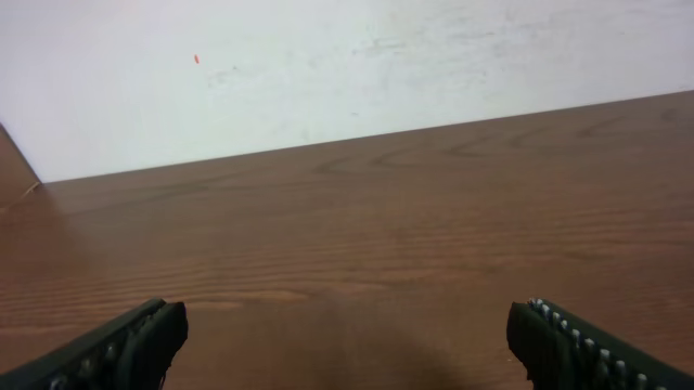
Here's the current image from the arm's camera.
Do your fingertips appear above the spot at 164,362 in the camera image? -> yes
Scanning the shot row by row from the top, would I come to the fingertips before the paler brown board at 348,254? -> no
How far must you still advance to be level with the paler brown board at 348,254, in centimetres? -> 23.2 centimetres
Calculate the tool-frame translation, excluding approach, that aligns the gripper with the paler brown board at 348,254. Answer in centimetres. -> left by 0.1 centimetres / down by 14.4 centimetres
